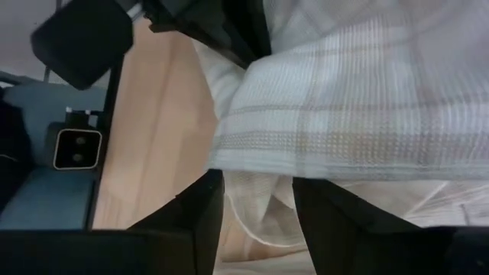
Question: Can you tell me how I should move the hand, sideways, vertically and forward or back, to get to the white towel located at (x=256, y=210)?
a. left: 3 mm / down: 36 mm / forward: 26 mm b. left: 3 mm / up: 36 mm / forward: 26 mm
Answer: a

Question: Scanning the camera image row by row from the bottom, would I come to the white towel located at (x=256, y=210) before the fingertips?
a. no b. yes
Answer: b

